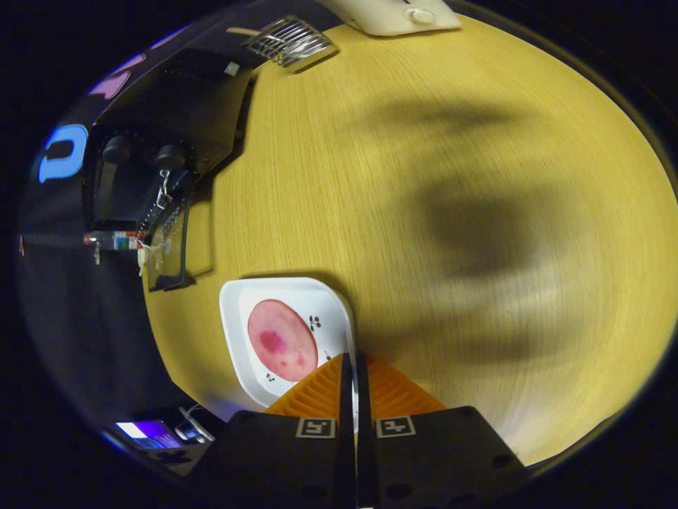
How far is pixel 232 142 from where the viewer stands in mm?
213

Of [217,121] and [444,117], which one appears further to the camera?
[217,121]

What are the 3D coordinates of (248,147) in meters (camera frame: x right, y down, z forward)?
(-0.107, -0.142, 0.222)

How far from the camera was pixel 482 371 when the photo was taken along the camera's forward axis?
11.7 centimetres

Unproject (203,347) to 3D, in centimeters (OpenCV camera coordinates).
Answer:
(-24.0, 18.2, 31.0)

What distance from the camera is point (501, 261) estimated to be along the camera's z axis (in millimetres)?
114

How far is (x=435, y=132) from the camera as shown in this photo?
0.423ft

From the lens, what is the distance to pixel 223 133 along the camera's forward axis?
0.654 ft

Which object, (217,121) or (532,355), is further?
(217,121)

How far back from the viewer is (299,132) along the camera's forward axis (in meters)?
0.19

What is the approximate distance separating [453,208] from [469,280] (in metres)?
0.05

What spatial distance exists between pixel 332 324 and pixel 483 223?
0.438 feet

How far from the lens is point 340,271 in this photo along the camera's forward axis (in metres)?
0.17

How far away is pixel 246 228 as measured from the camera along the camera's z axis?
227mm

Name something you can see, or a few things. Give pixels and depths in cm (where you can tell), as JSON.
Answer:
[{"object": "metal wire rack", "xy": [289, 42]}, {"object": "wooden tabletop", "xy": [462, 212], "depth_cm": 12.6}, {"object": "white plate", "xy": [328, 300]}]

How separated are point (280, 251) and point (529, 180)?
211 mm

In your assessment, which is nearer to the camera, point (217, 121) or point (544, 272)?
point (544, 272)

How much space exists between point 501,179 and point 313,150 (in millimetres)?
155
